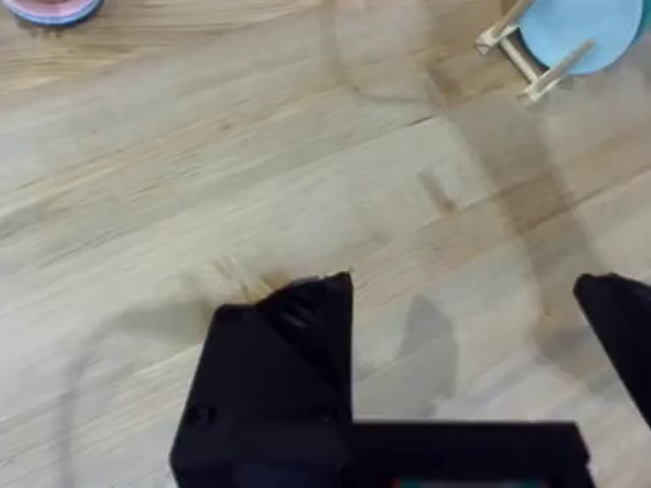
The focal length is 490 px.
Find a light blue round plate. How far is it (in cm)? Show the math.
Pixel: (560, 22)
Edge pixels: (522, 37), (635, 37)
Size in pixels = 635 - 522 = 113 px
Actual size ≈ 10.4 cm
Depth = focal length · actual size / size in pixels = 490 · 10.4 / 113 = 45.1 cm
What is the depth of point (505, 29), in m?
0.482
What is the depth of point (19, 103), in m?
0.381
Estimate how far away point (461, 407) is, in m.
0.415
